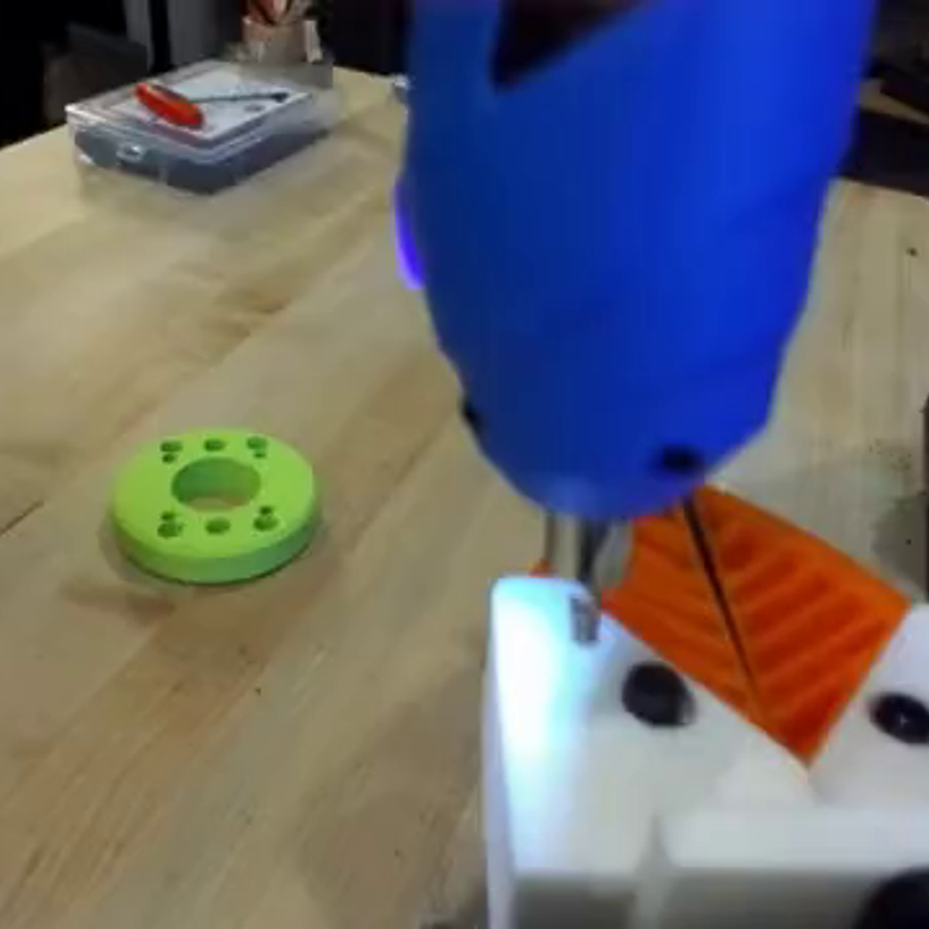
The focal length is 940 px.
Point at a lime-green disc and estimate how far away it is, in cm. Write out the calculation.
Location: (218, 489)
Endpoints: (112, 505), (316, 505)
Size in the image = 316 - 112 = 204 px
Physical size ≈ 8.4 cm
Distance = focal length * physical size / size in the image = 940 * 8.4 / 204 = 38.7 cm
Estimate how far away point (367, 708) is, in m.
0.346
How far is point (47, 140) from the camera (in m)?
0.767
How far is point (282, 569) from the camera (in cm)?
40.0
